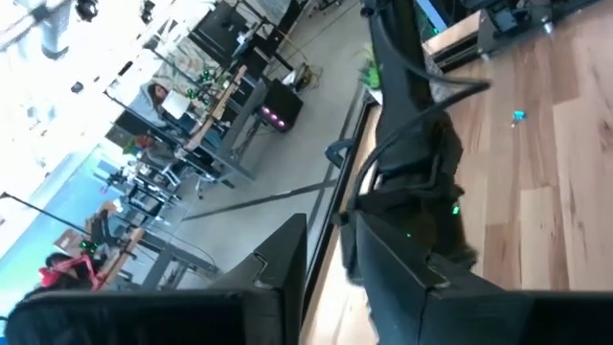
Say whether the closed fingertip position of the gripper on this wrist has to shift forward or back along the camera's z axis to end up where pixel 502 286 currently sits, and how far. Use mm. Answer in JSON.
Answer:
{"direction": "forward", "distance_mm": 264}

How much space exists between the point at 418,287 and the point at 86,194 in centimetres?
538.9

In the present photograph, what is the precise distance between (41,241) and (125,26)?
9.824 ft

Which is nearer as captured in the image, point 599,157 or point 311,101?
point 599,157

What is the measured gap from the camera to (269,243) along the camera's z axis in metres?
0.079

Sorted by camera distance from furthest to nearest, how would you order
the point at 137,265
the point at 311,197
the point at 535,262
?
the point at 137,265
the point at 311,197
the point at 535,262

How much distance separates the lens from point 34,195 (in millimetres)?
4160

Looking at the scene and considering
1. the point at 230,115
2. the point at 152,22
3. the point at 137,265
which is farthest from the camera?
the point at 152,22

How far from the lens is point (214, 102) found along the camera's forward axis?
3.719 m

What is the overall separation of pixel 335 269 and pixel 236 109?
3496 millimetres

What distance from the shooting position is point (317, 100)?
3.865 metres

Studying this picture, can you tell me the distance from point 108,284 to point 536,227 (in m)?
3.015

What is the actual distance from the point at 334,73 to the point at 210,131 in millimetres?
1715

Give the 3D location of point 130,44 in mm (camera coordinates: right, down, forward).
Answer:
(-2383, -1749, 4121)

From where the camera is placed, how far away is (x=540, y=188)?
40.6cm

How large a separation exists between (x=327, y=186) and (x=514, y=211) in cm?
213.5

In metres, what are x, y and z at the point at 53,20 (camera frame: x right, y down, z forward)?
(-2.951, -1.784, 3.551)

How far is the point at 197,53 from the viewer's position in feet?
13.662

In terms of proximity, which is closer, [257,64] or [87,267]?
[87,267]

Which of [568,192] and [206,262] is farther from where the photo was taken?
[206,262]

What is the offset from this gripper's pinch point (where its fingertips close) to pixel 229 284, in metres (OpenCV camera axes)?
(-0.025, 0.002, -0.050)

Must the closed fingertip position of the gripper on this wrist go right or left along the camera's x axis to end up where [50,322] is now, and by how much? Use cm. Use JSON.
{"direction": "left", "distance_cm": 4.0}

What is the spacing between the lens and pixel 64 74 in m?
4.057

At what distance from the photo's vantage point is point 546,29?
0.553 meters

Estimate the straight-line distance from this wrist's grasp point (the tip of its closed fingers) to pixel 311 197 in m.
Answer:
2.520

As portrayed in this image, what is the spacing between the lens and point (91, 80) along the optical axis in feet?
13.834

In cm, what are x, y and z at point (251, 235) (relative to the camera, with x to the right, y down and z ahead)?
(-56.4, 59.4, 306.7)
